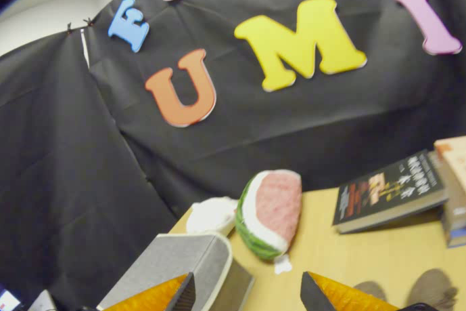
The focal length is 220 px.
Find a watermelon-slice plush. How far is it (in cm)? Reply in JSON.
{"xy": [270, 200], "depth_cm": 50.1}
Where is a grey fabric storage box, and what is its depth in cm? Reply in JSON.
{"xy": [198, 246], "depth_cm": 36.6}
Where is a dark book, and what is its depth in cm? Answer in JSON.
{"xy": [400, 190], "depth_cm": 39.4}
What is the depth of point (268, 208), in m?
0.484
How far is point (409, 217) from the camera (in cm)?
40.7
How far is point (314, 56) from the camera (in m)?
0.566
